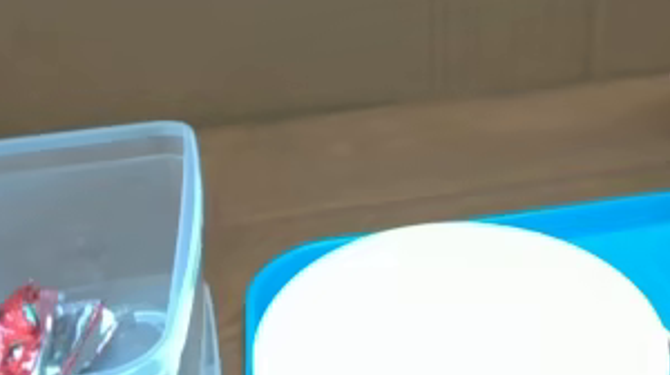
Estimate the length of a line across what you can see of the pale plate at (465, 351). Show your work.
Physical span: about 17.9 cm
Opposite edges: (253, 368), (668, 368)
Apparent span = 668 - 253 = 415 px
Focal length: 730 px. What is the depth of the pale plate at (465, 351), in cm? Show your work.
Distance = focal length * physical span / apparent span = 730 * 17.9 / 415 = 31.5 cm
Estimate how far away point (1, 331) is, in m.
0.341
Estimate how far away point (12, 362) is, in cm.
32.0
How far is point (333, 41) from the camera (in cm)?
59.0
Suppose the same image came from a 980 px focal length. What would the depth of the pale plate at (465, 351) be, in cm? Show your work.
Distance = focal length * physical span / apparent span = 980 * 17.9 / 415 = 42.3 cm
